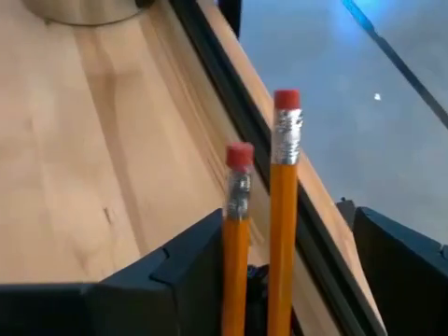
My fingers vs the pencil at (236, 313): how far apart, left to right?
2 centimeters to the left
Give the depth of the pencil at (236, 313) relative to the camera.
About 9 centimeters
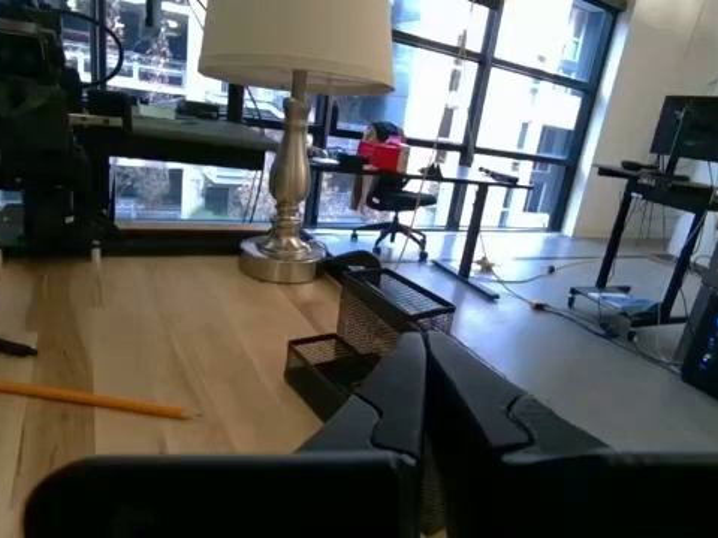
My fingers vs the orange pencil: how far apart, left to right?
28 centimeters to the left
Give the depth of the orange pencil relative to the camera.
About 37 centimeters
